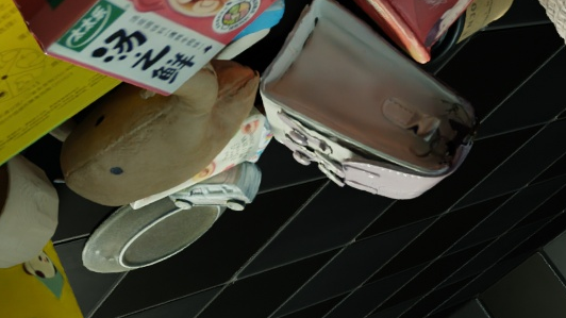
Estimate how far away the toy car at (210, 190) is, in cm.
84.9
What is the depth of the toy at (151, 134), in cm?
61.5
